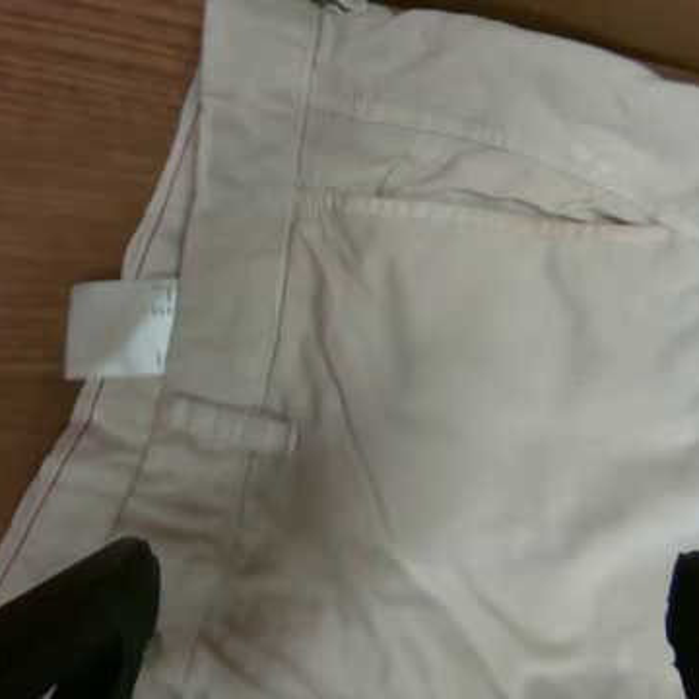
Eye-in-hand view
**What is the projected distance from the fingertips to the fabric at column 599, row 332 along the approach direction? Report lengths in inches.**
7.3 inches

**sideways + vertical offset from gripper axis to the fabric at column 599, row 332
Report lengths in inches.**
right by 3.2 inches, down by 1.7 inches

